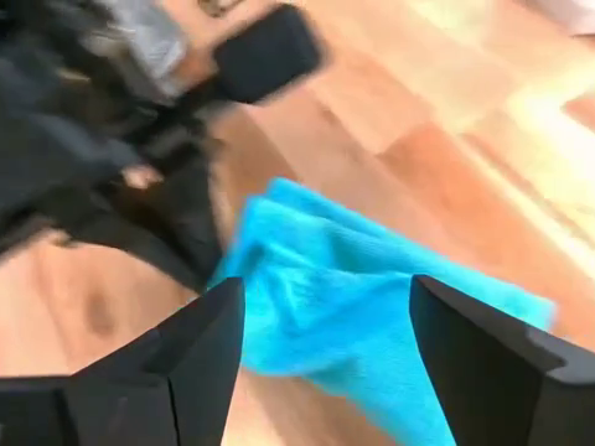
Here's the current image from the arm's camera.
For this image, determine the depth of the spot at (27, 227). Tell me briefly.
About 16.2cm from the camera.
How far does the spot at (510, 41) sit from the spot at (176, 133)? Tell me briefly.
~21.1cm
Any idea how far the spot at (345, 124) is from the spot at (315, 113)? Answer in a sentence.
It comes to 2.2cm.
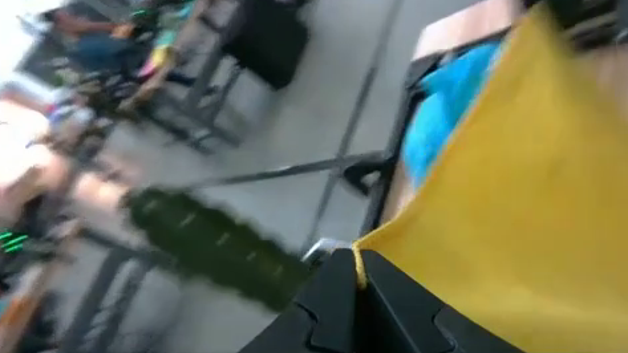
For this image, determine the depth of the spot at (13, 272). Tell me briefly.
About 306.2cm from the camera.
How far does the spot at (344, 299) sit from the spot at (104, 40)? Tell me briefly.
~427.2cm
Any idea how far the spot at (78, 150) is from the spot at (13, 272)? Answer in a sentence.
It comes to 126.9cm.
